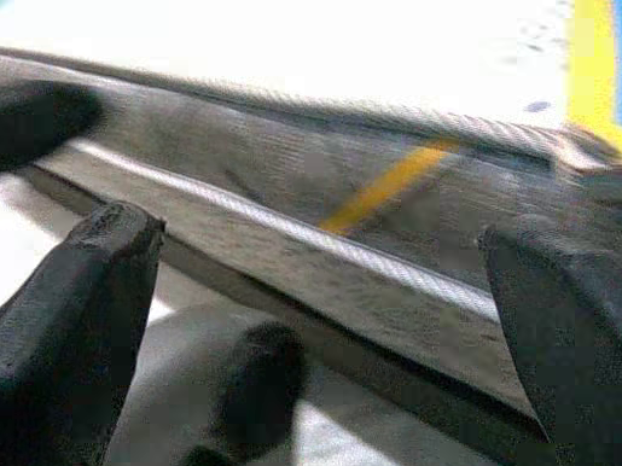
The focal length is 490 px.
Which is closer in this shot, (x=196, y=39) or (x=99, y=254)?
(x=99, y=254)

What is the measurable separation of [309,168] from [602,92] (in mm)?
117

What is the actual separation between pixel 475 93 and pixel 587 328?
12.9cm

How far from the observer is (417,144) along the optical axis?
0.598ft

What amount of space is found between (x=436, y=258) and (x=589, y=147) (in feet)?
0.241

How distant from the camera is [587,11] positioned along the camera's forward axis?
0.178m

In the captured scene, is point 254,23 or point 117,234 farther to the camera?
point 254,23

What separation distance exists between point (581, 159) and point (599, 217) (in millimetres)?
17

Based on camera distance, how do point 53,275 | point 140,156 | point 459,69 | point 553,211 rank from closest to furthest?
point 53,275, point 553,211, point 459,69, point 140,156

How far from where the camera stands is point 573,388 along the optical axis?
0.248 feet

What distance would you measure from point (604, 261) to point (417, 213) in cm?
12.1

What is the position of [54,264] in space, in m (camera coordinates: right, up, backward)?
(-0.036, -0.004, -0.067)

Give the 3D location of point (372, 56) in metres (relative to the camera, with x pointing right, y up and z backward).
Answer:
(0.027, 0.079, -0.219)

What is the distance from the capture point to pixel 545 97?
166 mm

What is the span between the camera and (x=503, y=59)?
0.185 m

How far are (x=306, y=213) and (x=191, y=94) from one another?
0.100 m

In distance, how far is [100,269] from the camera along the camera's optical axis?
0.223 feet

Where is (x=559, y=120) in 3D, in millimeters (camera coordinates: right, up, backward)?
(78, 36, -157)

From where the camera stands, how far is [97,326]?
67 mm

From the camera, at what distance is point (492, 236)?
0.100 m

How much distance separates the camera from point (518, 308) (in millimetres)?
91

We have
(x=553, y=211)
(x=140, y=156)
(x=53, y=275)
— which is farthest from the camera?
(x=140, y=156)

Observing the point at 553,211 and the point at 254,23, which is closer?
the point at 553,211
